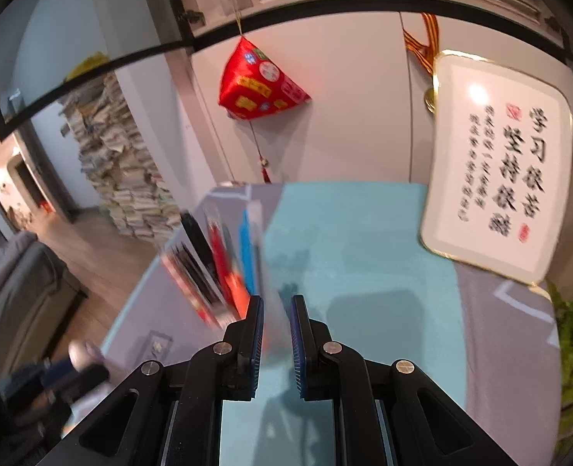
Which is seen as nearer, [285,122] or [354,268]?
[354,268]

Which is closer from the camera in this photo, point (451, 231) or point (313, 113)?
point (451, 231)

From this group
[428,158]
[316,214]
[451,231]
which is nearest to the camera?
[451,231]

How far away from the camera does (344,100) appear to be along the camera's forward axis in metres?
0.47

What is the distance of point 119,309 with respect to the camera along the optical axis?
967 mm

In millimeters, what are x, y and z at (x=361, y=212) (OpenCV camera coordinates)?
(107, -29, 328)

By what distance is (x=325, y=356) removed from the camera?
7.3 cm

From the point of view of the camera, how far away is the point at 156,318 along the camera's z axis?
264mm

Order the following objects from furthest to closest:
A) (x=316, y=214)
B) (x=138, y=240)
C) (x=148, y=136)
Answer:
(x=138, y=240)
(x=148, y=136)
(x=316, y=214)

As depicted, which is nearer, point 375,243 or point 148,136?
point 375,243

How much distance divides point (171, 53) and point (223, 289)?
61.0 centimetres

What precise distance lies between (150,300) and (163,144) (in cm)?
53.6

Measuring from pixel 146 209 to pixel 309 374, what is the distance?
1263 mm

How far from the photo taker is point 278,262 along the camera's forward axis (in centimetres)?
29.5

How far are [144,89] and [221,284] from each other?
25.72 inches

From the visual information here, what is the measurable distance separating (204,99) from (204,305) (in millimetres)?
598

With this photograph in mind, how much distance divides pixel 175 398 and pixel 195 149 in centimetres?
66.4

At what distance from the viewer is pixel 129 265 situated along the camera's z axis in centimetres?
121.2

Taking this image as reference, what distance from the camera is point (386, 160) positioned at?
534mm

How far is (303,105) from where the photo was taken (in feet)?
1.65

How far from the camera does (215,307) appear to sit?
172mm

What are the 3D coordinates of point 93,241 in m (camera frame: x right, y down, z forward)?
(-1.688, 0.059, 1.585)

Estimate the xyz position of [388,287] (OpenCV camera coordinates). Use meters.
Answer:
(0.110, 0.058, 0.234)
